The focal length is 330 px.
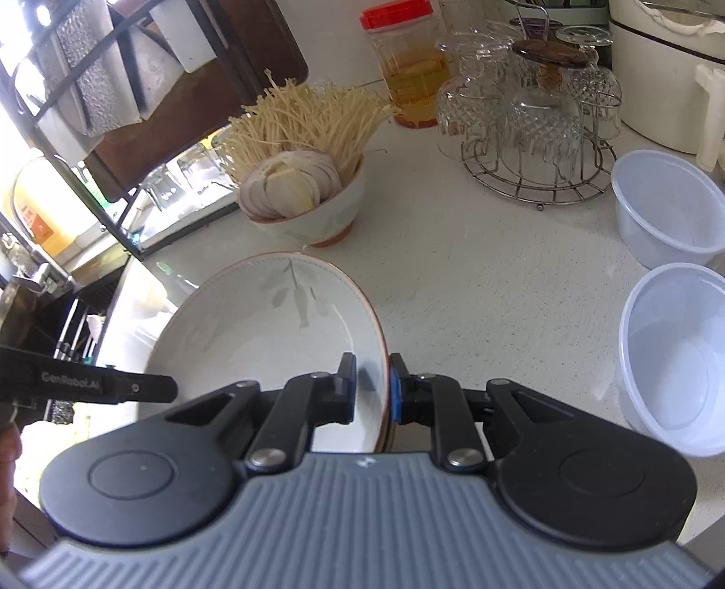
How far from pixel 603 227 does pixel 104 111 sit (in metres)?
0.545

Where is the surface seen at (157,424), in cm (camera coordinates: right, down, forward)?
(-4.6, 3.2, 5.8)

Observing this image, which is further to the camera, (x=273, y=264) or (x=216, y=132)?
(x=216, y=132)

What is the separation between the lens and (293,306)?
198mm

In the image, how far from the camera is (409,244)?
28.6 cm

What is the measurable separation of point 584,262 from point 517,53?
16.2cm

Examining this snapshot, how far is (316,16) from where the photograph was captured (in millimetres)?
353

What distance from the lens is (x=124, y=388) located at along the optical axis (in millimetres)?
143

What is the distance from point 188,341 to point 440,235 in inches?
8.45

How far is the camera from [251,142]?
0.918ft

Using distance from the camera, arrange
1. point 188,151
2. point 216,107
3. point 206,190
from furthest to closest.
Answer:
point 206,190
point 188,151
point 216,107

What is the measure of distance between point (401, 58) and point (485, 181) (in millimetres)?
195

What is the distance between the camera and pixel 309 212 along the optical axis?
24.7cm

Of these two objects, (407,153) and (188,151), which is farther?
(188,151)

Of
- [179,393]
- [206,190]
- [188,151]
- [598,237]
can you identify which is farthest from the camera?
[206,190]

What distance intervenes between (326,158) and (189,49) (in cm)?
22.2

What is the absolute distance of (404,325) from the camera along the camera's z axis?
239 millimetres

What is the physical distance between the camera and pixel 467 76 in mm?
233

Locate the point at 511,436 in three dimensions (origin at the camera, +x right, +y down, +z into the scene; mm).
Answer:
(32, 35, 63)

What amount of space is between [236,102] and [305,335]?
351 millimetres

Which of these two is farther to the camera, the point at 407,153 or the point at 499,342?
the point at 407,153

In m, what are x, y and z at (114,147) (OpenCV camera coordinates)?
(-0.384, -0.198, 0.376)

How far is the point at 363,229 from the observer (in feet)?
1.035
